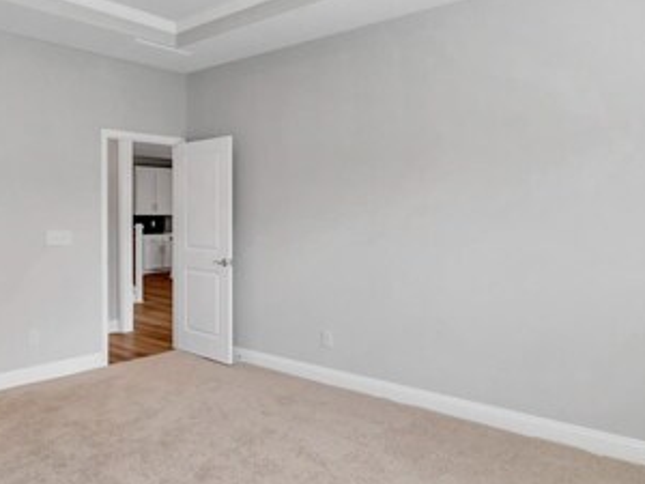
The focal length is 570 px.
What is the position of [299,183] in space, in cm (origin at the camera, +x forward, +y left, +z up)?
(472, 21, 48)

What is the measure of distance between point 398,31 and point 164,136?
7.87ft

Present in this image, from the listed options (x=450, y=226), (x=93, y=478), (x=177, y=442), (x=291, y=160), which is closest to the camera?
(x=93, y=478)

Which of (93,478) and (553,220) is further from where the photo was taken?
(553,220)

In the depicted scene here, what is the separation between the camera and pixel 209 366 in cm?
490

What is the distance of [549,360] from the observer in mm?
3577

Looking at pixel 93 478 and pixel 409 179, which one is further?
pixel 409 179

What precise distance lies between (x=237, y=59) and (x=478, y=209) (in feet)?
8.43

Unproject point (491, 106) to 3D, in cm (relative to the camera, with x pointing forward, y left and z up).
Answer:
(372, -104, 86)

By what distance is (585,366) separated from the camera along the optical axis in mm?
3457

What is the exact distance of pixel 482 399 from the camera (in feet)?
12.6

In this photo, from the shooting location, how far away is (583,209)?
3.42 m

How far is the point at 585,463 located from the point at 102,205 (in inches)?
154

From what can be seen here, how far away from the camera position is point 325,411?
390 centimetres

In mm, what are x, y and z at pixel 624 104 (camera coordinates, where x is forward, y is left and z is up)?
(3258, -1603, 748)

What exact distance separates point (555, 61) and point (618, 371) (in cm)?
178

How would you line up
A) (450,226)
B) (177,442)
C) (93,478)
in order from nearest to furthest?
(93,478) → (177,442) → (450,226)

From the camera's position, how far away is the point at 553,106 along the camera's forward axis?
3488mm

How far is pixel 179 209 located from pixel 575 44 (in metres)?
3.54

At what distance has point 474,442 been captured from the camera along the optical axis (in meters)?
3.50

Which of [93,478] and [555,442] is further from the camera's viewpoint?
[555,442]

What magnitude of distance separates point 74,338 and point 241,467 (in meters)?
2.32

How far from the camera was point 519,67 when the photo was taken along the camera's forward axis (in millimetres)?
3596
